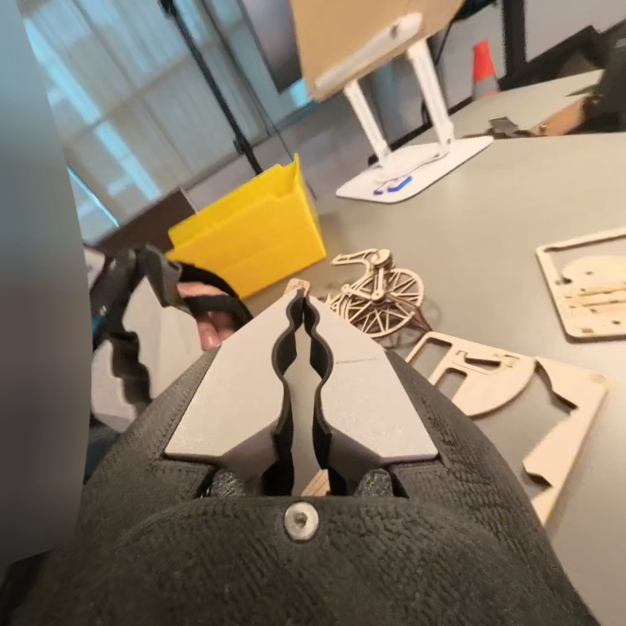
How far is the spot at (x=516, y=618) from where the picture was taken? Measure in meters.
approximately 0.040 m
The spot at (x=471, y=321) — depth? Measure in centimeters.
approximately 19.7 cm
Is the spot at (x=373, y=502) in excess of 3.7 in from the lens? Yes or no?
no
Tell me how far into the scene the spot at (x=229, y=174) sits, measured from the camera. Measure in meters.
approximately 2.487 m
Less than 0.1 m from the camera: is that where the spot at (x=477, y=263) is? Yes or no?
no
